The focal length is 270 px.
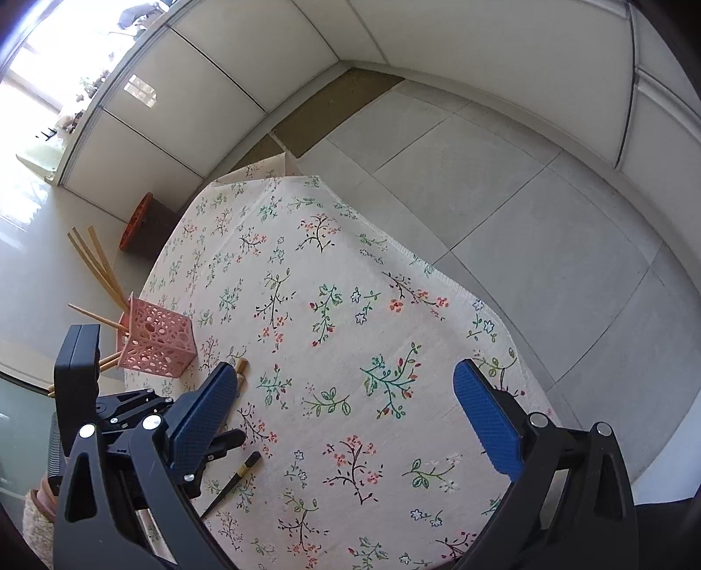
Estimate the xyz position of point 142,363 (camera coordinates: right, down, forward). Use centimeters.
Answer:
(-26.5, 9.6, 26.8)

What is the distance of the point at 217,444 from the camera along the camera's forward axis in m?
0.17

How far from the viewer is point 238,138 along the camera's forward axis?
976 mm

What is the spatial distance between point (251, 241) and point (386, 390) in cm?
24.4

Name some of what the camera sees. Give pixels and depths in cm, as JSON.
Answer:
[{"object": "orange-rimmed basket", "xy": [140, 219], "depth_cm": 75.0}, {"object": "black chopstick", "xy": [238, 475], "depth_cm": 21.0}, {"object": "cloth-covered table", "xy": [455, 285], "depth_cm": 20.9}, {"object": "pink holder", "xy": [158, 337], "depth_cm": 27.1}]

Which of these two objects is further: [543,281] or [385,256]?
[543,281]

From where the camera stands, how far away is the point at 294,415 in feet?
0.69

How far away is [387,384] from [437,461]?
0.07m

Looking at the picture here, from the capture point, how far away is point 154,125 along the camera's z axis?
0.72m

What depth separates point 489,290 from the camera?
0.41 metres

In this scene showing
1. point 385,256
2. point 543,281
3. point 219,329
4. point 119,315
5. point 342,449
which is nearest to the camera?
point 342,449

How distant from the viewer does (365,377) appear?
0.19 m

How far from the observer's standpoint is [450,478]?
13.4 centimetres

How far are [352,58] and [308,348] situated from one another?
111.8 cm

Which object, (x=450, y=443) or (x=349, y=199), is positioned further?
(x=349, y=199)

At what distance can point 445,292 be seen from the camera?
21.3 cm

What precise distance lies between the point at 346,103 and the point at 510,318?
2.932 feet

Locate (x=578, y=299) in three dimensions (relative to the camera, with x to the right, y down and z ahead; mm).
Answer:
(377, 16, 317)
